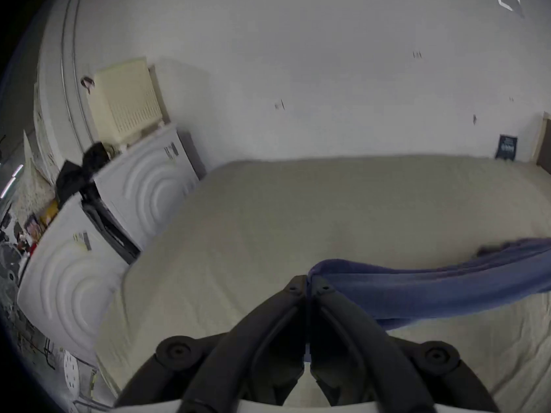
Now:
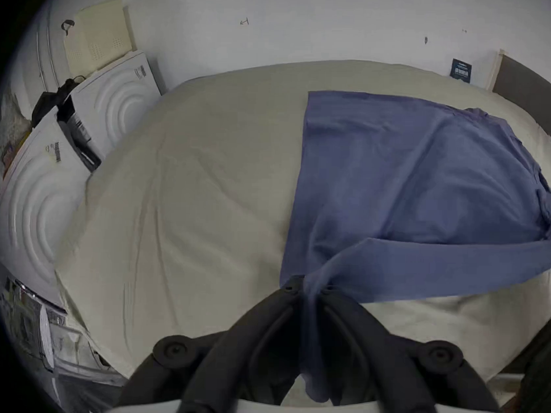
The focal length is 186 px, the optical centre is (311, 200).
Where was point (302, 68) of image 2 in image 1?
[345, 177]
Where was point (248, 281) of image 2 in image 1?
out of view
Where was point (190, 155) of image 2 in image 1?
hidden
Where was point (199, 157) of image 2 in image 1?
hidden
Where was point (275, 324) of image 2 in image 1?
on the gripper
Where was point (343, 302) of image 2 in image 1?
on the gripper
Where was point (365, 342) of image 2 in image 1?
on the gripper
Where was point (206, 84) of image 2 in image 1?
[241, 185]
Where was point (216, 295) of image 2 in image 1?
out of view
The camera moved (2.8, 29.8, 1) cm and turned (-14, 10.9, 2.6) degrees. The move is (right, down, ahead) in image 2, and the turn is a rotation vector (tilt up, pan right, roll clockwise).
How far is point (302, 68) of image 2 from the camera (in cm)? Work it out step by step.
Match in image 1: (345, 177)
Lens distortion: too large to triangulate
Depth ≈ 65.1 cm
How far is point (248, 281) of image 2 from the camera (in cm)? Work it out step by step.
Match in image 1: out of view, so can't triangulate
Depth ≈ 16.6 cm
